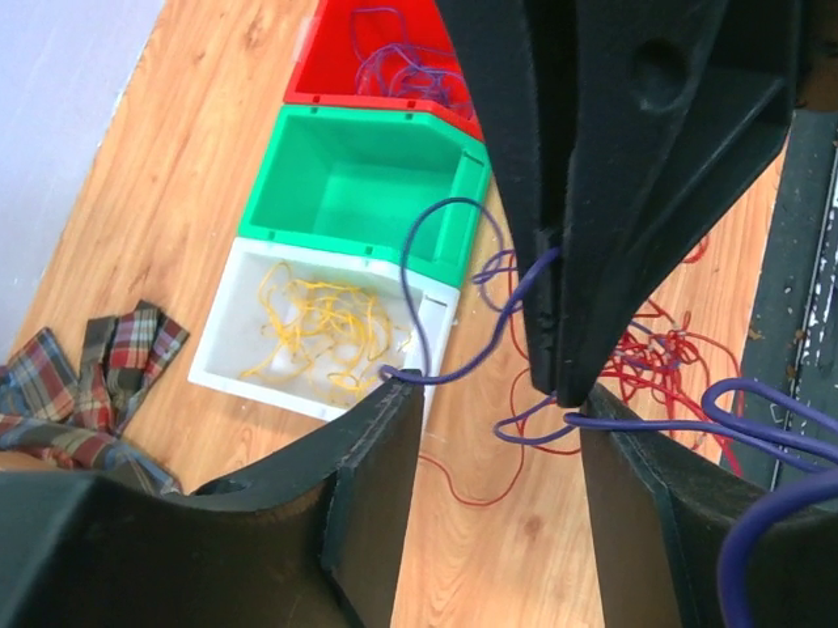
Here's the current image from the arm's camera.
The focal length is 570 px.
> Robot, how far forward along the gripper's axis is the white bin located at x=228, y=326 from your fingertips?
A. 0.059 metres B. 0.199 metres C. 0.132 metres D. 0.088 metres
B
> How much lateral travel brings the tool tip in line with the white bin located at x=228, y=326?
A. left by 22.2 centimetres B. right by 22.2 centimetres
A
